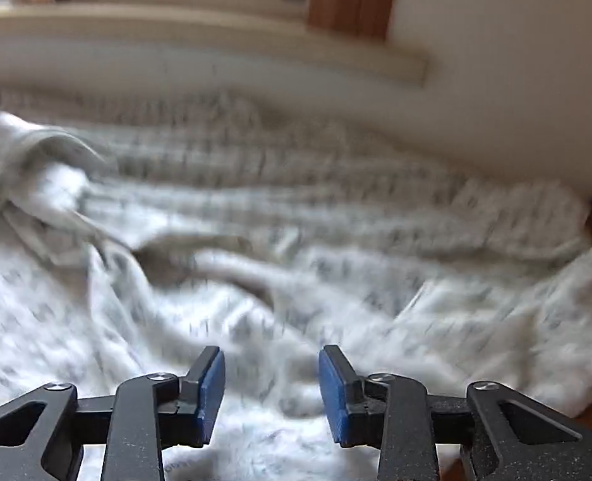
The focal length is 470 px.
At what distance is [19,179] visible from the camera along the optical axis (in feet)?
0.850

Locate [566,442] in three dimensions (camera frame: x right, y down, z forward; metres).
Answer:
(0.047, 0.035, 0.068)

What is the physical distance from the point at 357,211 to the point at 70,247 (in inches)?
7.50

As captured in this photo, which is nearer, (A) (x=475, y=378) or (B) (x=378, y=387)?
(B) (x=378, y=387)

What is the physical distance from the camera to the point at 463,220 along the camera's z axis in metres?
0.337

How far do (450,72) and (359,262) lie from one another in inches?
9.40

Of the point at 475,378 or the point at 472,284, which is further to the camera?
the point at 472,284

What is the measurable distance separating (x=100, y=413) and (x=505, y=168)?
1.485 ft

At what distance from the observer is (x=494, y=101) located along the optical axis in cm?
41.1

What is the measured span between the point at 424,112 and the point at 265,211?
220mm

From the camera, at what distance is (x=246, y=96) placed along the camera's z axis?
0.430m

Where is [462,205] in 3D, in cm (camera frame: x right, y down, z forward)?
(13.3, -2.8, 36.5)

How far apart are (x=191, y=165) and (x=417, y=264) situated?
171mm

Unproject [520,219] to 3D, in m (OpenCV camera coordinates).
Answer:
(0.175, -0.016, 0.341)

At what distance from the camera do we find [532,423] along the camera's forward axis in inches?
2.96

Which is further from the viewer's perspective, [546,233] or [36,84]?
[36,84]

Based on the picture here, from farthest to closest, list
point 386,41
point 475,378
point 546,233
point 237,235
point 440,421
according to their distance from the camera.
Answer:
point 386,41 → point 546,233 → point 237,235 → point 475,378 → point 440,421

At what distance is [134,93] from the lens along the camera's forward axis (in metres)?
0.439

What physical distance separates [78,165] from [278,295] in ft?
0.590

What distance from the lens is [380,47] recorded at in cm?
37.4

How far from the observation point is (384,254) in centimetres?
28.2

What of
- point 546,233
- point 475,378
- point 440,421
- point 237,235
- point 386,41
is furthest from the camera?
point 386,41

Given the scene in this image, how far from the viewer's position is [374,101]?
42.1cm
